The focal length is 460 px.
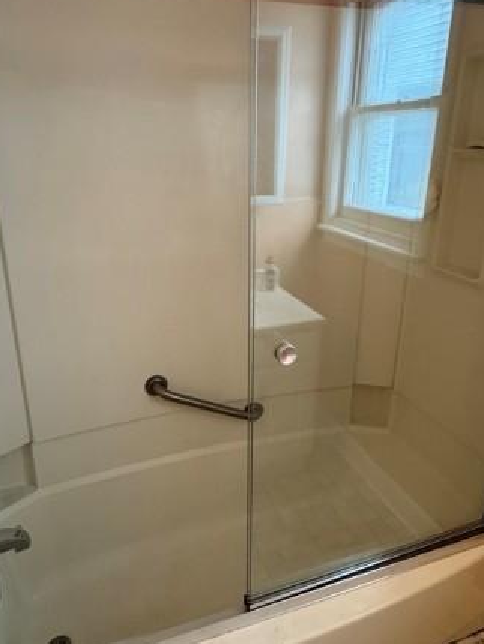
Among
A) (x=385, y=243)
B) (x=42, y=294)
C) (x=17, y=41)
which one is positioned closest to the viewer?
(x=17, y=41)

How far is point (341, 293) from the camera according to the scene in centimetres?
185

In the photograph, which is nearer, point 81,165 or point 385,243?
point 81,165

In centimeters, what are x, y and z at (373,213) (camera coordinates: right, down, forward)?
(50, -42, 175)

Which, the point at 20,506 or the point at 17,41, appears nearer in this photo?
the point at 17,41

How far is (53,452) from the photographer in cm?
166

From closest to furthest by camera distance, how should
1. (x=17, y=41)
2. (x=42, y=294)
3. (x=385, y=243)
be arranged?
(x=17, y=41) < (x=42, y=294) < (x=385, y=243)

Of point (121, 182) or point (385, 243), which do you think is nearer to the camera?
point (121, 182)

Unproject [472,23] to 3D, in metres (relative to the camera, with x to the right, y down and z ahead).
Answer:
(0.63, -0.82, 1.22)

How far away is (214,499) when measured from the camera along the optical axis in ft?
6.14

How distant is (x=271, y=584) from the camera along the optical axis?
130 centimetres

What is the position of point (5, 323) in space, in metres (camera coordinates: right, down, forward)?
(-0.76, 0.00, 1.45)

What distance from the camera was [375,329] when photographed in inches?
74.8

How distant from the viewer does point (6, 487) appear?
5.10 feet

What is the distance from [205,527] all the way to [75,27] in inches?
70.2

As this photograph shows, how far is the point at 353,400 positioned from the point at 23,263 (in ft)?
4.60

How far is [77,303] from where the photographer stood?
1.55 meters

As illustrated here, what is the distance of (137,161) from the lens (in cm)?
146

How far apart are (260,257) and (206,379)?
1.73ft

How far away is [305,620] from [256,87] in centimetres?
155

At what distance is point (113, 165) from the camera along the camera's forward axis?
1.44 metres

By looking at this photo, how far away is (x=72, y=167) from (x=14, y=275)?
1.29 ft

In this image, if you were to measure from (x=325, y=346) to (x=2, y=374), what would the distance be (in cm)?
119
